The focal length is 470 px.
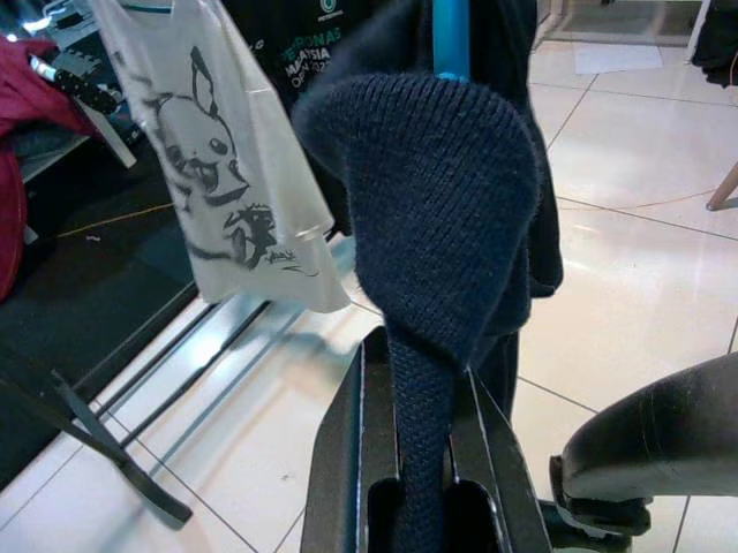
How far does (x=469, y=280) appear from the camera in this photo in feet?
0.244

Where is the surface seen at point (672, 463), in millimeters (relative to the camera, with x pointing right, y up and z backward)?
(239, -149, -371)

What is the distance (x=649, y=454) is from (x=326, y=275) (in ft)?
1.723

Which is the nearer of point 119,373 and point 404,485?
point 404,485

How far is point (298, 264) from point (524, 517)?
0.749 m

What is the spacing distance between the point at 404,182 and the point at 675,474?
0.420 meters

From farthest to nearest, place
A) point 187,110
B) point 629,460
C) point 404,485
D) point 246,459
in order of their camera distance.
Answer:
1. point 246,459
2. point 187,110
3. point 629,460
4. point 404,485

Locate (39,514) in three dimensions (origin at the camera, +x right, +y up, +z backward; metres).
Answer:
(-0.671, -0.481, -0.946)

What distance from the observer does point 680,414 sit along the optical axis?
0.357 meters

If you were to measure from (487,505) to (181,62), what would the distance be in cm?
70.7

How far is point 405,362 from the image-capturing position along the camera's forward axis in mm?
76

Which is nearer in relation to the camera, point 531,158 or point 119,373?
point 531,158

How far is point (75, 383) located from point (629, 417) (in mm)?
1173

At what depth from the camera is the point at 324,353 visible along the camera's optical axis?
3.509 feet

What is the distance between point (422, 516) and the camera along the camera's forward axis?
6.7 centimetres

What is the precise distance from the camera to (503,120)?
71mm

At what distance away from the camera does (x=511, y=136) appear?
7.2 centimetres

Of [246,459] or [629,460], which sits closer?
[629,460]

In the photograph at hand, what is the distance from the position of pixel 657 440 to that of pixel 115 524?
38.07 inches

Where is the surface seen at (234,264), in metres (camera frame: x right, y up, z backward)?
(-0.257, 0.023, -0.878)

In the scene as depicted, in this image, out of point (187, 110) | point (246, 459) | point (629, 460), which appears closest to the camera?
point (629, 460)

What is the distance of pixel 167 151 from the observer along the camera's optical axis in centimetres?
75.7

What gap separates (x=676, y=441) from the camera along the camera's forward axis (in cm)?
36.1
